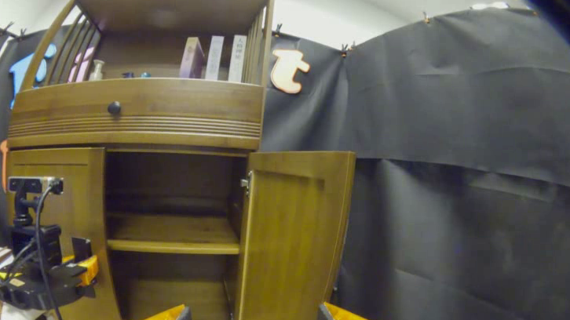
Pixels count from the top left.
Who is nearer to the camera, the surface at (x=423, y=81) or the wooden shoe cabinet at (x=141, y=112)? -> The wooden shoe cabinet at (x=141, y=112)
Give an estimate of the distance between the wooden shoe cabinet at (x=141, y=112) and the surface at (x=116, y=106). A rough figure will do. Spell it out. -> Fifty-two millimetres
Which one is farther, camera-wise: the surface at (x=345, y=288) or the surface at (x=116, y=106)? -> The surface at (x=345, y=288)
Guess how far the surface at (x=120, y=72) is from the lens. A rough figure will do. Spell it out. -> Six hundred ninety-four millimetres
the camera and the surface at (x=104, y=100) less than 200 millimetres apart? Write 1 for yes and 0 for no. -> 0
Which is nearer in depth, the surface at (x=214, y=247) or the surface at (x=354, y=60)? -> The surface at (x=214, y=247)
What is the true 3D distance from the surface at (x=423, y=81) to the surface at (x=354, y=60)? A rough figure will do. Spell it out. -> Five hundred six millimetres
